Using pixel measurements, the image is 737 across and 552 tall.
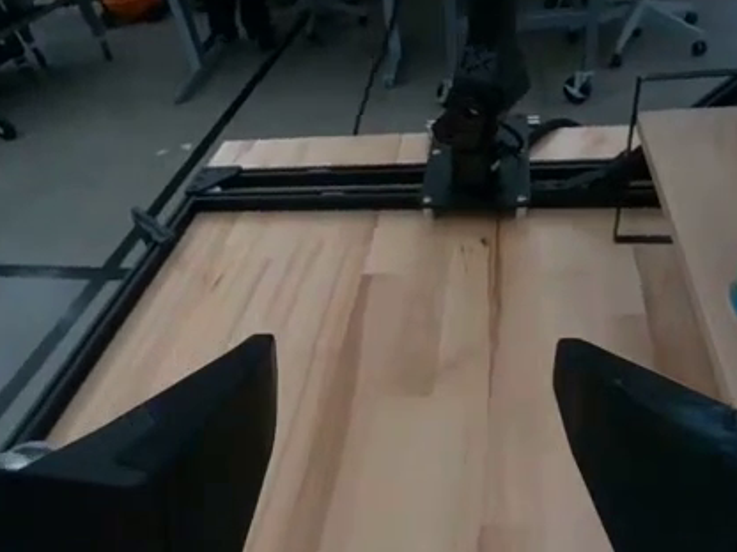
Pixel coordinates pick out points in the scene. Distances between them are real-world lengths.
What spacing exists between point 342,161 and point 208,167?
19.0cm

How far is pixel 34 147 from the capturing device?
9.966ft

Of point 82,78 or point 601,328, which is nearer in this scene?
point 601,328

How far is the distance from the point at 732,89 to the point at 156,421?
0.606 m

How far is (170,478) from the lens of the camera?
0.061 metres

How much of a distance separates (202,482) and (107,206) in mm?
2668

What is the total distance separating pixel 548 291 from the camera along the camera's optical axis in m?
0.560

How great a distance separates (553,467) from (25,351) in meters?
1.893

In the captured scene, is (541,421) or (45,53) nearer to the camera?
(541,421)

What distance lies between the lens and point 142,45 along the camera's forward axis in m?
4.085

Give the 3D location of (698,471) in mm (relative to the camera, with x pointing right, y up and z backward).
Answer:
(40, -24, -68)

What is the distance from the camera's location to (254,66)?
347.8cm

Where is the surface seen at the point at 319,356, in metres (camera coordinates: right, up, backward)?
(-0.046, -0.076, -0.544)

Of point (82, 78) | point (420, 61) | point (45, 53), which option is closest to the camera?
point (420, 61)

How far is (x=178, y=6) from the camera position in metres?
3.256

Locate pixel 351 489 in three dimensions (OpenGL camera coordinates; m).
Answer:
(-0.013, -0.163, -0.440)

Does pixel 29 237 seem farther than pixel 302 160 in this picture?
Yes

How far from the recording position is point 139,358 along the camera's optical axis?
58.0cm

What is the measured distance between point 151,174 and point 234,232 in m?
2.118

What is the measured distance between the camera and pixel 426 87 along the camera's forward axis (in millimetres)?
2863

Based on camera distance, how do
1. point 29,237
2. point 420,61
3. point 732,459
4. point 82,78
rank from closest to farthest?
point 732,459, point 29,237, point 420,61, point 82,78

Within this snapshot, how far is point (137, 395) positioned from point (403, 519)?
28.2 cm

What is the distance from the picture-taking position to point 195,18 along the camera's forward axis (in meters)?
3.659
